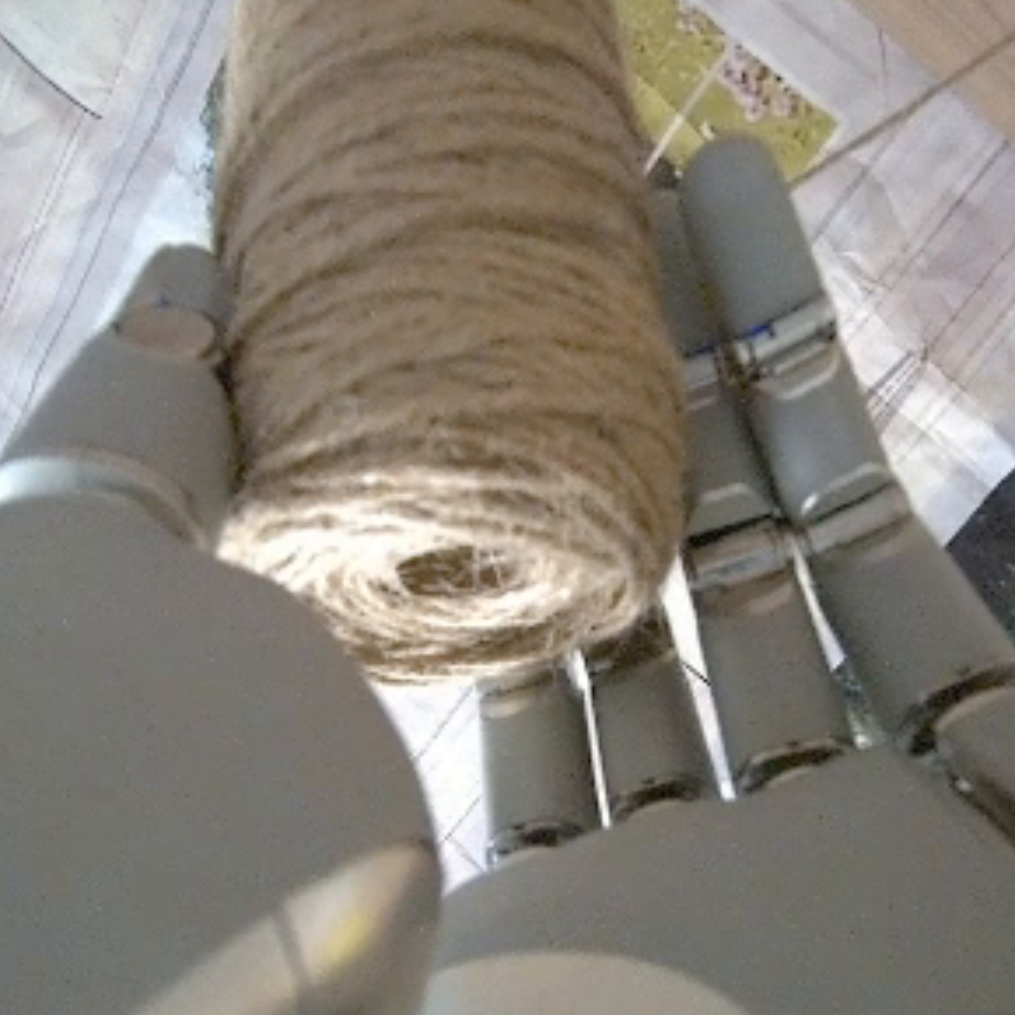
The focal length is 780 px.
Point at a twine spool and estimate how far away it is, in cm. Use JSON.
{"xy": [456, 365], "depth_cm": 8.6}
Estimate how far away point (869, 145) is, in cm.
43.1
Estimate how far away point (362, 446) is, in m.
0.086
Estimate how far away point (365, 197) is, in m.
0.091
